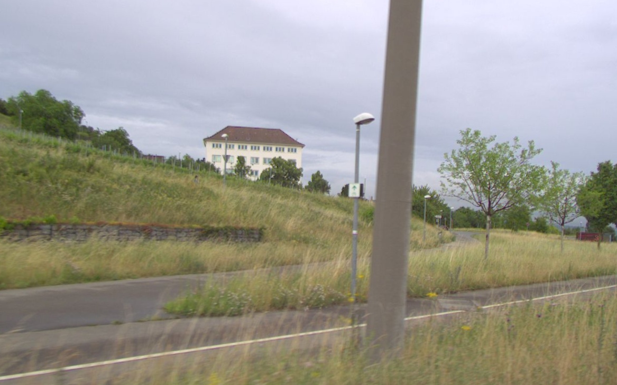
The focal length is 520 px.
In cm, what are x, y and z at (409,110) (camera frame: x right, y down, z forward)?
(100, -78, 524)

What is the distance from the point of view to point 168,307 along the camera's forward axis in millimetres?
9494

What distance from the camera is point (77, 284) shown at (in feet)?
39.8

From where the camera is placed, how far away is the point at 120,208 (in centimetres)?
2078

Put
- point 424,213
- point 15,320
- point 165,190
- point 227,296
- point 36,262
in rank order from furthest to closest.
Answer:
point 424,213, point 165,190, point 36,262, point 227,296, point 15,320

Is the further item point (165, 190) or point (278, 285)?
point (165, 190)

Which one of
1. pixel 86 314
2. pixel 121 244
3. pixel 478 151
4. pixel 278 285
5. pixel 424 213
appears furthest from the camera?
pixel 424 213

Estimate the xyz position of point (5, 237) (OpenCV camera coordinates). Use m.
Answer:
(-9.58, 1.38, 16.53)

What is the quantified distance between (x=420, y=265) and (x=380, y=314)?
20.2 ft

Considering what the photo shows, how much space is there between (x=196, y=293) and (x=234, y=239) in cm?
1271

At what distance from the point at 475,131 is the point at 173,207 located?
12912 mm

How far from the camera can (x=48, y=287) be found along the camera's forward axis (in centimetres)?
1150

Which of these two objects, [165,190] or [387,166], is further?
[165,190]

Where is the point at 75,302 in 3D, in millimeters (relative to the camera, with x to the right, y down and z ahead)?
(-4381, 2001, 9778)

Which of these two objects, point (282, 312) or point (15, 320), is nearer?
point (15, 320)

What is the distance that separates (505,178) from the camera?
2122 cm

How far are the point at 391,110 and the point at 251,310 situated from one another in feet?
18.4

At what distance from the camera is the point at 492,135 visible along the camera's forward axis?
20.6 metres

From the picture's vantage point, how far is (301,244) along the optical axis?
80.1 ft

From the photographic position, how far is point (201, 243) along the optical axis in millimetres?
19251

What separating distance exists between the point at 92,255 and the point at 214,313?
8.15 m

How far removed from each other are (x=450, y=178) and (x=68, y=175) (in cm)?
1604

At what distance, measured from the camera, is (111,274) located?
43.8 ft
